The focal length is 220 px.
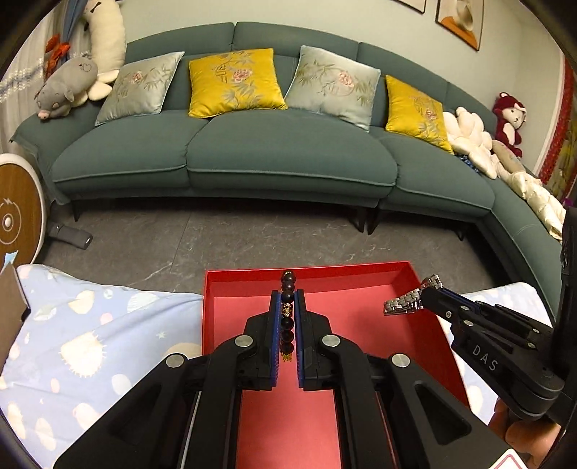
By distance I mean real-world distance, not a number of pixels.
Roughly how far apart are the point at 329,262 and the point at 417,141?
2.378ft

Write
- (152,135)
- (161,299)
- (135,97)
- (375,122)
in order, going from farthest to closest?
1. (375,122)
2. (135,97)
3. (152,135)
4. (161,299)

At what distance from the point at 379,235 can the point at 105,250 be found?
1208 mm

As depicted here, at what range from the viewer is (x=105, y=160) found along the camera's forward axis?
0.538m

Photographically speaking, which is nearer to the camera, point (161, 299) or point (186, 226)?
point (161, 299)

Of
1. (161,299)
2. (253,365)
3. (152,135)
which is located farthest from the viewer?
(152,135)

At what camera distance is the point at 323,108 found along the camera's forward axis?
34.30 inches

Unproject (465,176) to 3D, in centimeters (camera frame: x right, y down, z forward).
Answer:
(81.4, -30.4, 76.5)

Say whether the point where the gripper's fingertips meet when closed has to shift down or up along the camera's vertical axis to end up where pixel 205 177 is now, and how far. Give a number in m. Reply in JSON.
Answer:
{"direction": "up", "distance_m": 0.236}

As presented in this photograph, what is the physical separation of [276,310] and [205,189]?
2.234 ft

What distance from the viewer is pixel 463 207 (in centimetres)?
76.5

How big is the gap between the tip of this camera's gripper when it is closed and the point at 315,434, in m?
0.145

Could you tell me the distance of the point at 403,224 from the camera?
107.2 cm

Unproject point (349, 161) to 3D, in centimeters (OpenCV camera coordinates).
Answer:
(18.8, -25.6, 66.1)

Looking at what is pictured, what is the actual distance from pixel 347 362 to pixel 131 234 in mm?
986

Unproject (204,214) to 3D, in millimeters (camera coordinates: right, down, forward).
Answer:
(-370, -122, 916)

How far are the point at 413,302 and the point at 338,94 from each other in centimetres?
97.8

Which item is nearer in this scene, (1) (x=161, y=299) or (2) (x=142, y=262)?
(1) (x=161, y=299)

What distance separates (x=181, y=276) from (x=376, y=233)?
830mm

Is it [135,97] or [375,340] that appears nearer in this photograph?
[375,340]

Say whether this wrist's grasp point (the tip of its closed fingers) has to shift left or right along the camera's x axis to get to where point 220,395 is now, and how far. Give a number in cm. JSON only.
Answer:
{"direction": "left", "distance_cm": 2.0}

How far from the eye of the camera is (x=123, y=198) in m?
0.920

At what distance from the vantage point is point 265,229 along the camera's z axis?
899 mm

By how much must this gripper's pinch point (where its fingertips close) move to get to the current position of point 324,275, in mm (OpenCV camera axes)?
(38, 1, 110)

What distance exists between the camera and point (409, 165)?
70.9 centimetres

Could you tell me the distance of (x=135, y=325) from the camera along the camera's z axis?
19.1 cm

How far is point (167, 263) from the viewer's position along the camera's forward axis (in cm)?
71.0
